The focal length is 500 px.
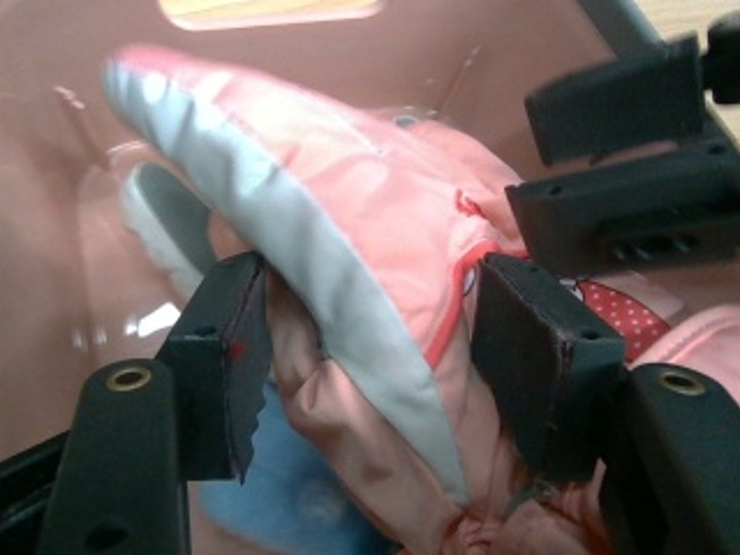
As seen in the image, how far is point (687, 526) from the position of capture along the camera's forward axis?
5.1cm

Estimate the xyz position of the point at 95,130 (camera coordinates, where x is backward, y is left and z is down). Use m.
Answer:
(-0.178, 0.102, -0.055)

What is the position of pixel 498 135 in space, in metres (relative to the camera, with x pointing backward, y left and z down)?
(-0.221, -0.055, -0.061)

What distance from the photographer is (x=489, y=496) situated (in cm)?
8.9

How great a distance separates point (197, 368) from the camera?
0.07 m

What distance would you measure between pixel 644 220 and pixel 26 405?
0.13m

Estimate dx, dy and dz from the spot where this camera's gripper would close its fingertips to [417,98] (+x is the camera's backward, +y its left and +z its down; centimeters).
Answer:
(-12.3, -2.2, -9.1)

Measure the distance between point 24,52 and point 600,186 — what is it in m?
0.16

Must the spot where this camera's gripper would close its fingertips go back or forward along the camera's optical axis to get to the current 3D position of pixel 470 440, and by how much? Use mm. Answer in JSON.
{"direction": "back", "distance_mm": 22}

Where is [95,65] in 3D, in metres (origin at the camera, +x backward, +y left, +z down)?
(-0.160, 0.091, -0.071)

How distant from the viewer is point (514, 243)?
0.11 meters

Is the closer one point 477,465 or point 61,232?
point 477,465

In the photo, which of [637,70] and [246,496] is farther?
[246,496]

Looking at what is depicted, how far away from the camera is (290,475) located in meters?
0.16

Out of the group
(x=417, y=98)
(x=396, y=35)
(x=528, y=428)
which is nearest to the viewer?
(x=528, y=428)

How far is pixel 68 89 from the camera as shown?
6.21 inches

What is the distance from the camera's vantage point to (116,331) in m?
0.17

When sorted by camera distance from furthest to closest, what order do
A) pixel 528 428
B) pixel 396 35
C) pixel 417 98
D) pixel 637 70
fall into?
1. pixel 417 98
2. pixel 396 35
3. pixel 637 70
4. pixel 528 428

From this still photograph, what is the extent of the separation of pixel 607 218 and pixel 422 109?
0.508ft

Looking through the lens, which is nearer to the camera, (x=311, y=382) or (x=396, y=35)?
(x=311, y=382)

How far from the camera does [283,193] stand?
3.52 inches

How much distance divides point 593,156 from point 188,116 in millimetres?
113

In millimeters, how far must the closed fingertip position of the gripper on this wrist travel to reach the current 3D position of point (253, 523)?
84

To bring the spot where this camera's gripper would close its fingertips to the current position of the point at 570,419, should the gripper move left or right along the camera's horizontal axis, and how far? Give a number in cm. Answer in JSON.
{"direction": "right", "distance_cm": 2.9}

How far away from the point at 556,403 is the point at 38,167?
0.16 m

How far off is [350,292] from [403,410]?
2.3cm

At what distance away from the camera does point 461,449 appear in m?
0.09
